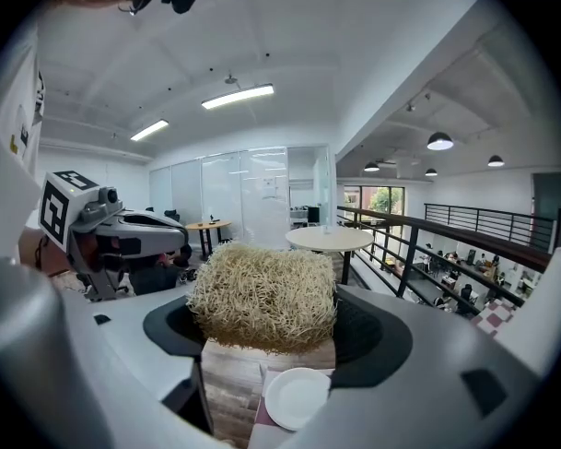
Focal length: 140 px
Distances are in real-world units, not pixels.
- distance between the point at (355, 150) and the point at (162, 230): 6.41 metres
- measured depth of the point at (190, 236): 3.43 metres
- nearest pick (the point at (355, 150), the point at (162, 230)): The point at (162, 230)
